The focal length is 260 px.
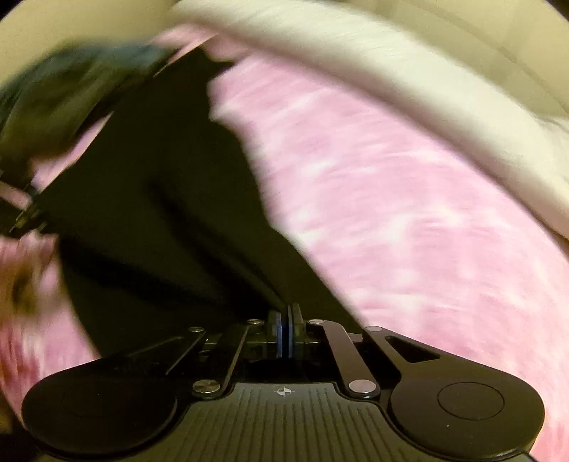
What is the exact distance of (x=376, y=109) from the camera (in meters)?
0.447

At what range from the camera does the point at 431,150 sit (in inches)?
16.33

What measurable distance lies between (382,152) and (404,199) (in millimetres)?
95

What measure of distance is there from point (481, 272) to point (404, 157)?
8.68 inches

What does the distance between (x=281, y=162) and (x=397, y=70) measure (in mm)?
346

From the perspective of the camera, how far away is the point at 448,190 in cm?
36.8

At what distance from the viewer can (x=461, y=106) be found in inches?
15.92

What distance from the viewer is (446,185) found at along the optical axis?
14.68 inches

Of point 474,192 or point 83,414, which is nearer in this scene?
point 83,414

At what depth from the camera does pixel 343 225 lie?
1.009 feet

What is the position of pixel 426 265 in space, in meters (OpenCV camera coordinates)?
(0.185, 0.023, 0.294)

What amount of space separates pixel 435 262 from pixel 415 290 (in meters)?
0.058

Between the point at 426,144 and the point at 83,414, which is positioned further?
the point at 426,144

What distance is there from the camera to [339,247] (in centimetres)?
29.2

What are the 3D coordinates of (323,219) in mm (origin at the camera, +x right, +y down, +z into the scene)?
(53, -32, 308)

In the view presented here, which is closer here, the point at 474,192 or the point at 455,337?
the point at 455,337

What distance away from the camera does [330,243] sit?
0.293 metres
